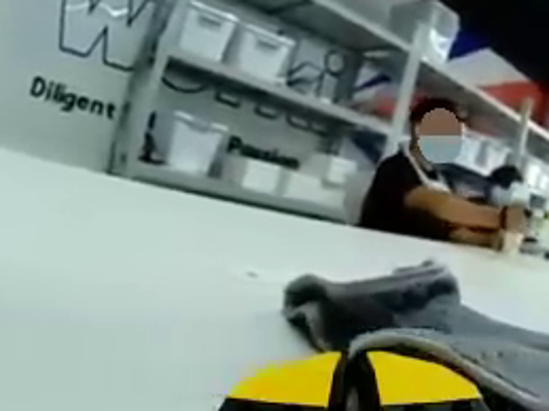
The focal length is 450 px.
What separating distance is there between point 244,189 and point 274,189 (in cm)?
19.2

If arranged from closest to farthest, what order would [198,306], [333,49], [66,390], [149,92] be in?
[66,390] → [198,306] → [149,92] → [333,49]

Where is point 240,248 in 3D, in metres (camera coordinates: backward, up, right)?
(-0.609, -0.059, -0.047)

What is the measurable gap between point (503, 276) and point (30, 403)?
1002mm

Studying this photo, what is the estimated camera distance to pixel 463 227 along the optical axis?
156.2 cm

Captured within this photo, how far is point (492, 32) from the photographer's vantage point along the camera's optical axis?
3.700 metres

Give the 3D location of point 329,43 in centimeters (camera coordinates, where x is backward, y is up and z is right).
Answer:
(-310.4, 117.3, 38.2)

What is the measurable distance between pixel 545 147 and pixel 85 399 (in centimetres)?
511.9

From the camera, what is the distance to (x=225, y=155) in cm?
285.2

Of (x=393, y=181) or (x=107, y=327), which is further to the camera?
(x=393, y=181)

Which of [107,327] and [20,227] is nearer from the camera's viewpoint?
[107,327]

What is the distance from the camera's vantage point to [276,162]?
310.2 cm

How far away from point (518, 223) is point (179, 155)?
1627 millimetres

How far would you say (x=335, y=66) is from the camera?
10.424ft

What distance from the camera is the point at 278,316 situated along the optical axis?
367mm

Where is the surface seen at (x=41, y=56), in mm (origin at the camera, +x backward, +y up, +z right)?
(-2216, 789, -1357)

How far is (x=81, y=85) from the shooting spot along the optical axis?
237.5 cm

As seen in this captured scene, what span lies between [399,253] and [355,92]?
8.357ft

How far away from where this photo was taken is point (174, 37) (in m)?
2.007

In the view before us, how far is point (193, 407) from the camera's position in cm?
19.5

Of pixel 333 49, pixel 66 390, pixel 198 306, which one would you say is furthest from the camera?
pixel 333 49

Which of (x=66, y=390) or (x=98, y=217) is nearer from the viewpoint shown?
(x=66, y=390)

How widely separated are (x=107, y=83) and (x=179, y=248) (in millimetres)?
2254
